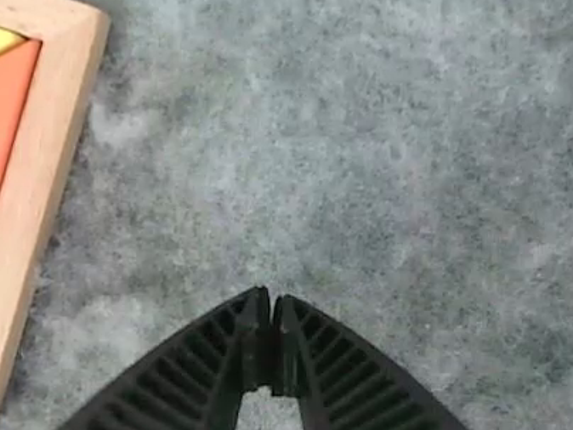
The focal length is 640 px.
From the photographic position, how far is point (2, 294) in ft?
0.449

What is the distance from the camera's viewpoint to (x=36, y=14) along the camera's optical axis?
136mm

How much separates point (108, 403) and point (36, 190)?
60mm

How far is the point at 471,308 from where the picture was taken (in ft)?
0.492

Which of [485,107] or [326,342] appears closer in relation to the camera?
[326,342]

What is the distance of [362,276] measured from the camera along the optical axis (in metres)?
0.149

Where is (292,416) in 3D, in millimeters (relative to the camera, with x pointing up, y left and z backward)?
(-47, -2, -150)

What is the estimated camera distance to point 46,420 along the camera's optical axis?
14.7 centimetres

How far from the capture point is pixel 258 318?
0.122 meters

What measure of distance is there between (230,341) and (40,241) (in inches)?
2.09

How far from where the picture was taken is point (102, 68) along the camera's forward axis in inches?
5.68

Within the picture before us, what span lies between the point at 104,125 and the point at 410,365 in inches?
3.53

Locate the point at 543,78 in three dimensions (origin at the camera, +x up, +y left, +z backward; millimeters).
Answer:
(32, -61, -148)

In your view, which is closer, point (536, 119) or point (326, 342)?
point (326, 342)

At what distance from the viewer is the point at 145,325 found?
0.147m

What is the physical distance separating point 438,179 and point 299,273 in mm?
39

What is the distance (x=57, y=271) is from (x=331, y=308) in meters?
0.062

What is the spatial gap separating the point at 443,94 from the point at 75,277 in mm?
94

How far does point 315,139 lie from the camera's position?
0.483ft

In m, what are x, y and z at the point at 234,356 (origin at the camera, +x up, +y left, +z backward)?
(-0.024, 0.009, -0.111)
